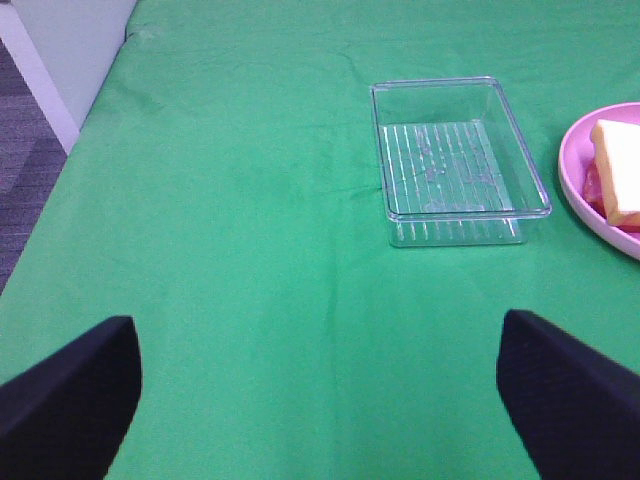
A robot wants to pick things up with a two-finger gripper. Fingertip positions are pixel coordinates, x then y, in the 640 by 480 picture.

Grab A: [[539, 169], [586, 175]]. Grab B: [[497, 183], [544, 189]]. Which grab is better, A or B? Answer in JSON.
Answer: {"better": "B", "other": "misses"}

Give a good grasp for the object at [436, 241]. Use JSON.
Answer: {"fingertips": [[480, 152], [535, 152]]}

